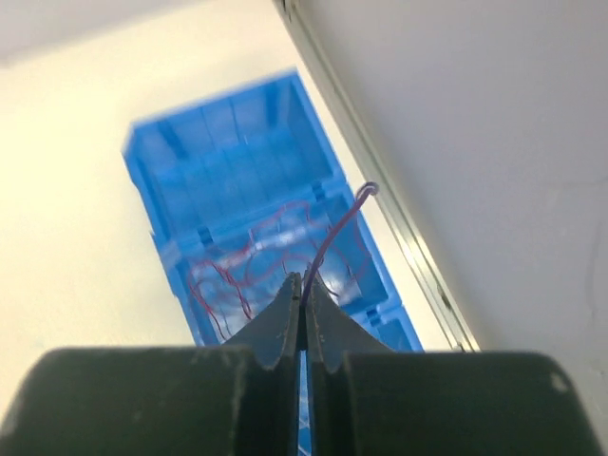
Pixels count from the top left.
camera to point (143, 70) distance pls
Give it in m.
Around 0.549 m
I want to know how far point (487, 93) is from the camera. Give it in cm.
Around 33.8 cm
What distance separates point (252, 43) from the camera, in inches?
Around 22.5 in
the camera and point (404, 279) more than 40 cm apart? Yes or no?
Yes
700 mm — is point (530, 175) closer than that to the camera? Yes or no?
Yes
